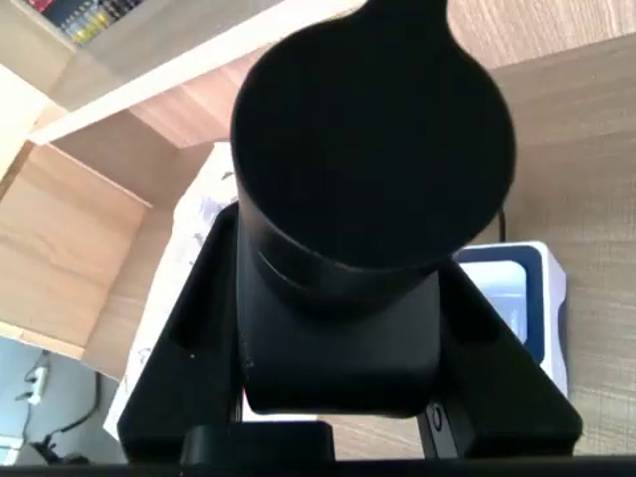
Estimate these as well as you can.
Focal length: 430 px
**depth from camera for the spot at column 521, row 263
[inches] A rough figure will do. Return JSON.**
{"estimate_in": 13}

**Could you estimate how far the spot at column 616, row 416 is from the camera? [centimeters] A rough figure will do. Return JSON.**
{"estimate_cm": 31}

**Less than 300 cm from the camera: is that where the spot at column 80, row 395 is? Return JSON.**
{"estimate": true}

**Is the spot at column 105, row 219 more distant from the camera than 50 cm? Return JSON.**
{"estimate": true}

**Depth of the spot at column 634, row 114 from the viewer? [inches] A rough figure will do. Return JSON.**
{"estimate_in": 16}

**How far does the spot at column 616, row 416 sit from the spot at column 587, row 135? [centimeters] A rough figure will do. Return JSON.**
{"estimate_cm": 24}

